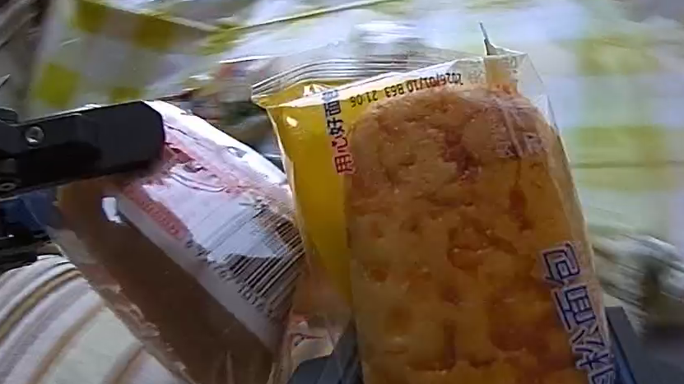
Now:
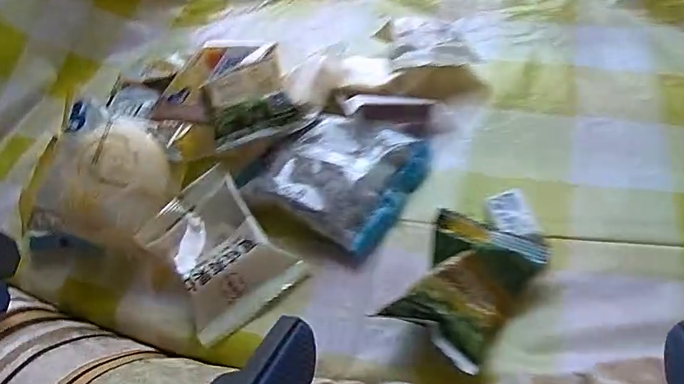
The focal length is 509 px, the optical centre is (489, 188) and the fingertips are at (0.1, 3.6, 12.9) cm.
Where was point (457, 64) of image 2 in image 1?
[414, 53]
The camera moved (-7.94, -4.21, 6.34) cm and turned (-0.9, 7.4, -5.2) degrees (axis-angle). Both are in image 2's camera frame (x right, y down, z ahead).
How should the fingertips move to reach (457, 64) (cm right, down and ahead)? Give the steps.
In image 1: (414, 53)
Lens distortion: small
With the camera's turn undone = (414, 53) rotated by (0.9, -7.4, 5.2) degrees = (358, 31)
Parallax in x = 358 - 457 = -99 px
Pixels from centre = 358 - 489 = -131 px
Depth = (focal length * move right - pixels from centre * move ahead) / parallax = (509 * (-7.94) - (-131) * 6.34) / (-99) = (-4041.46 - (-830.54)) / (-99) = -3210.92 / (-99) = 32.4 cm
Right of the camera ~ -2.1 cm
Down from the camera ~ -8.1 cm
Offset = (right, down, depth) - fingertips = (-2.1, -8.1, 32.4) - (0.1, 3.6, 12.9) = (-2.2, -11.7, 19.5) cm
Would closing now pinch that exact spot? no
